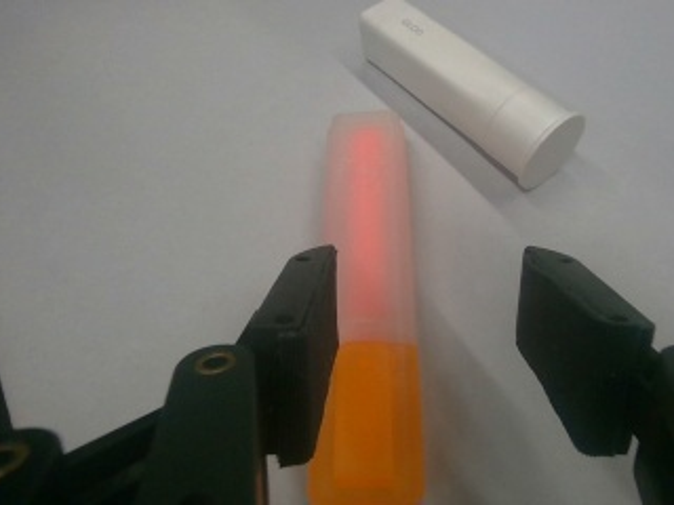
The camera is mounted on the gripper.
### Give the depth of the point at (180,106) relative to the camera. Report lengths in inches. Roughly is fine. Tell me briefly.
From the viewpoint of this photo, the point at (180,106) is 7 in away.

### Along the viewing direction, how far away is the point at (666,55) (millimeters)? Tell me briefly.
Along the camera's viewing axis, the point at (666,55) is 165 mm out.

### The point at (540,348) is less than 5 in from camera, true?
Yes

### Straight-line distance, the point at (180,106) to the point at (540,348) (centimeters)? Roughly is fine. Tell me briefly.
Between the point at (180,106) and the point at (540,348), the distance is 16 cm.

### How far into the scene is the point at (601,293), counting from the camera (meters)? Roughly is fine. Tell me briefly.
The camera is separated from the point at (601,293) by 0.07 m.

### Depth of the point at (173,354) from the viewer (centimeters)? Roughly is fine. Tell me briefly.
From the viewpoint of this photo, the point at (173,354) is 13 cm away.

